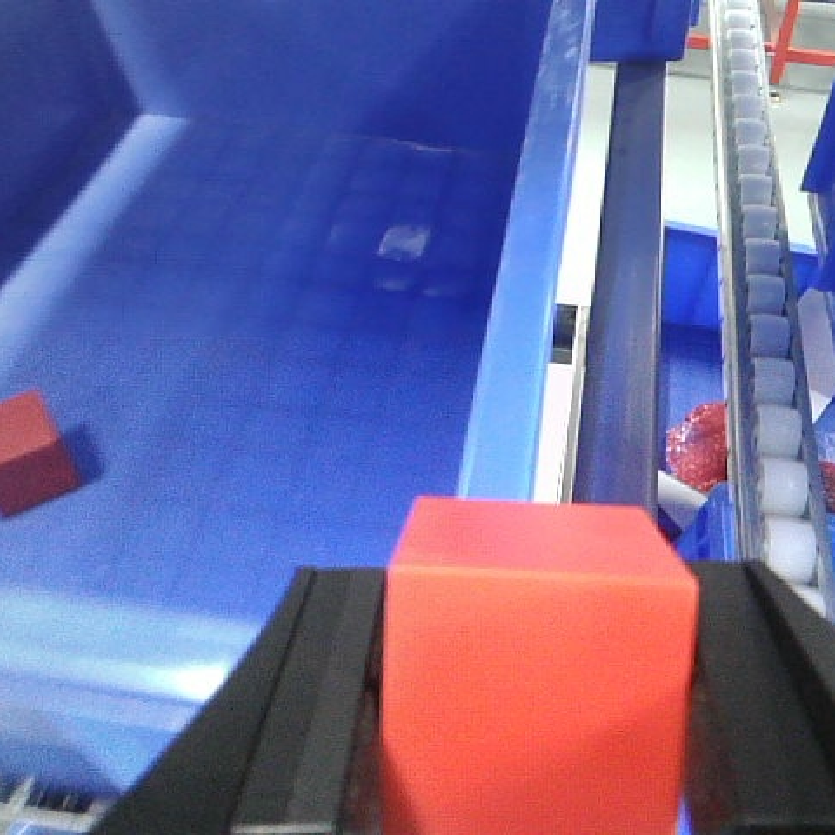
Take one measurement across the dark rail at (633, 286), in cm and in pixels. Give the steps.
Physical span ≈ 3.9 cm
Edges: (593, 286), (659, 287)
Span in the image = √((659 - 593)² + (287 - 286)²) = 66 px
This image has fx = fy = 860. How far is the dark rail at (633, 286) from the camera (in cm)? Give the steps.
Distance = focal length · physical span / span in the image = 860 · 3.9 / 66 = 50.8 cm
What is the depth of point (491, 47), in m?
0.548
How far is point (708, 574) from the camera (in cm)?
11.3
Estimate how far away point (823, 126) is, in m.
0.578
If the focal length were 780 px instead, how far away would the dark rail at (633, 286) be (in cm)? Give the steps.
Distance = focal length · physical span / span in the image = 780 · 3.9 / 66 = 46.1 cm
